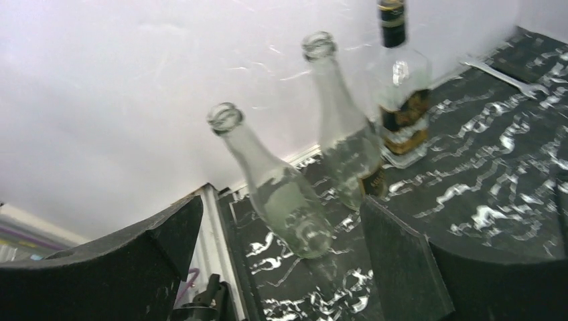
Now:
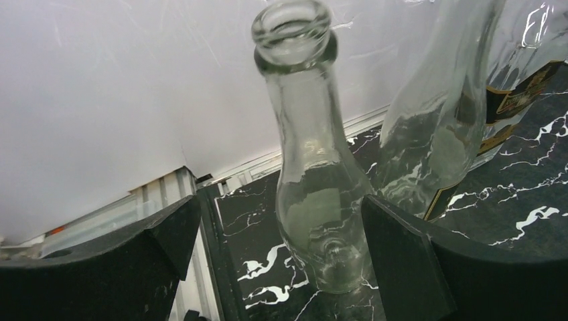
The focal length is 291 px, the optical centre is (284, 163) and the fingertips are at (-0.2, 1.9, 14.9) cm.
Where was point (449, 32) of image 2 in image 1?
[322, 96]
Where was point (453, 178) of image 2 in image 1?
[366, 171]
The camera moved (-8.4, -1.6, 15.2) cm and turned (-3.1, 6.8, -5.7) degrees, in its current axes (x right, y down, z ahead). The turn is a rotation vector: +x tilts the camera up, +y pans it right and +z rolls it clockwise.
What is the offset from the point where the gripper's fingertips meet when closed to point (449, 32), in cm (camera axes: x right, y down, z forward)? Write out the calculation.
Same point in image 1: (322, 96)
Lens distortion: small
Corrected for the turn = (322, 96) rotated by (3.1, -6.8, 5.7) degrees = (295, 82)
Parallax in x = 295 − 449 = -154 px
Pixels from centre = 295 − 284 = 11 px
Depth = (focal length × move right − pixels from centre × move ahead) ÷ parallax = (291 × (-8.4) − 11 × 15.2) ÷ (-154) = (-2444.4 − 167.2) ÷ (-154) = -2611.6 ÷ (-154) = 17.0 cm
Right of the camera ≈ 9.8 cm
Down from the camera ≈ -7.7 cm
Offset = (right, down, depth) − fingertips = (9.8, -7.7, 17.0) − (-0.2, 1.9, 14.9) = (10.0, -9.6, 2.1) cm
Between the fingers? no
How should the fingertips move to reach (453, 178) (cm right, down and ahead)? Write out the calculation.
Same point in image 1: (366, 171)
Lens distortion: small
Corrected for the turn = (366, 171) rotated by (3.1, -6.8, 5.7) degrees = (329, 161)
Parallax in x = 329 − 453 = -124 px
Pixels from centre = 329 − 284 = 45 px
Depth = (focal length × move right − pixels from centre × move ahead) ÷ parallax = (291 × (-8.4) − 45 × 15.2) ÷ (-124) = (-2444.4 − 684) ÷ (-124) = -3128.4 ÷ (-124) = 25.2 cm
Right of the camera ≈ 14.8 cm
Down from the camera ≈ 1.3 cm
Offset = (right, down, depth) − fingertips = (14.8, 1.3, 25.2) − (-0.2, 1.9, 14.9) = (15.0, -0.6, 10.3) cm
Between the fingers? no
